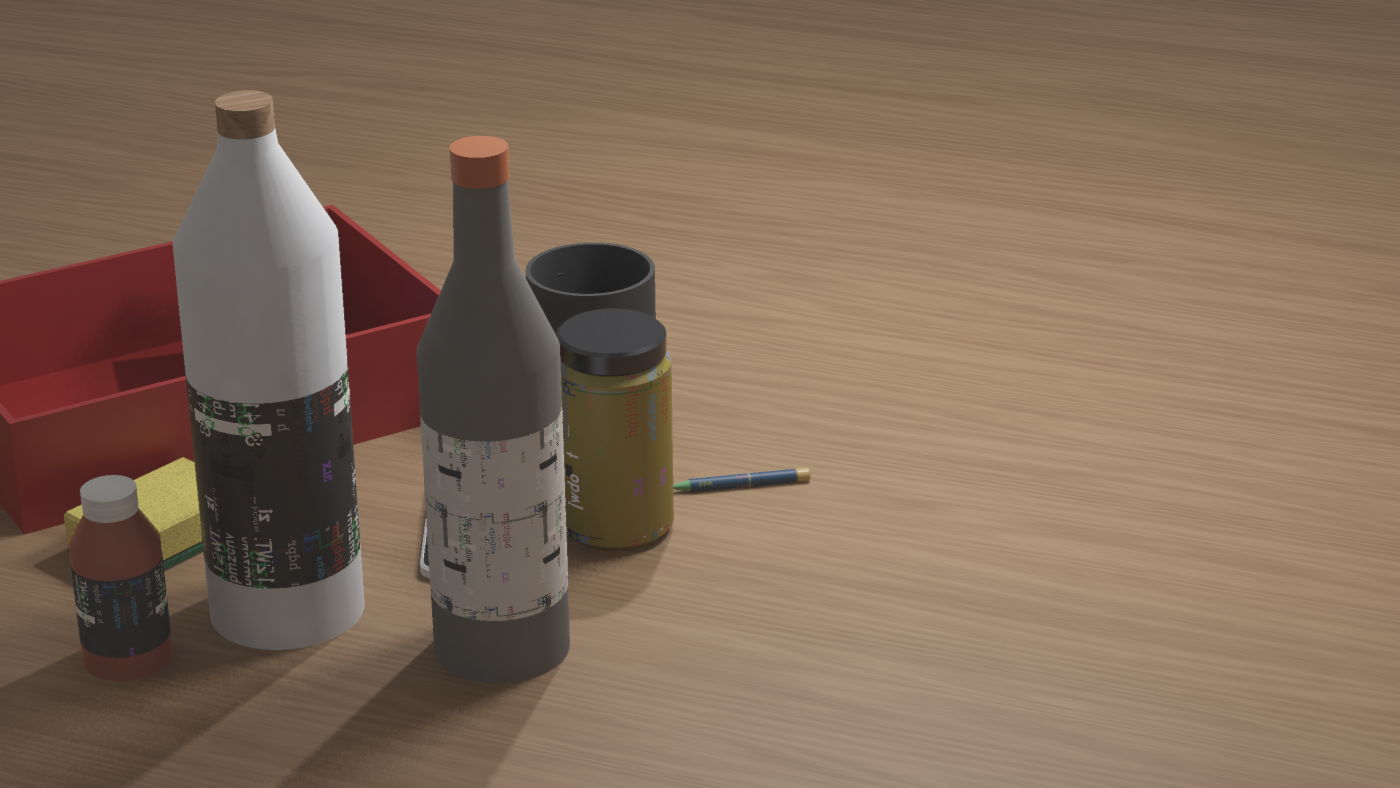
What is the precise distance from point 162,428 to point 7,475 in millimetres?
96

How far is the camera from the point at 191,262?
1505mm

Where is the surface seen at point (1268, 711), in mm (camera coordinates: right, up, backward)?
(306, -171, -1536)

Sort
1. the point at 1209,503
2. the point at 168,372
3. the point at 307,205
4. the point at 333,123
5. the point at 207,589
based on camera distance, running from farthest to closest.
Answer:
the point at 333,123 → the point at 168,372 → the point at 1209,503 → the point at 207,589 → the point at 307,205

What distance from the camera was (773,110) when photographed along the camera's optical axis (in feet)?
7.654

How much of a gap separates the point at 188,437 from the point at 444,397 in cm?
31.5

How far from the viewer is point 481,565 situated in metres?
1.534

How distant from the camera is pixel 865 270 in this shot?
80.73 inches

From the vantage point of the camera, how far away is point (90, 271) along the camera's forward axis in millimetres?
1893

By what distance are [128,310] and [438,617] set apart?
0.460 meters

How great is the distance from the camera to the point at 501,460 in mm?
1506

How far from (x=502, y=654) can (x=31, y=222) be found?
2.467 ft

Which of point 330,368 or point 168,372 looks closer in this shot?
point 330,368

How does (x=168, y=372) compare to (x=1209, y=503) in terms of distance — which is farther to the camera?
(x=168, y=372)

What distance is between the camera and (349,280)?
6.463 feet

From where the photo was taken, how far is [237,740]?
4.986 ft

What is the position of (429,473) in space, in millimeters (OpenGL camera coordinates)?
(-145, -43, -1530)
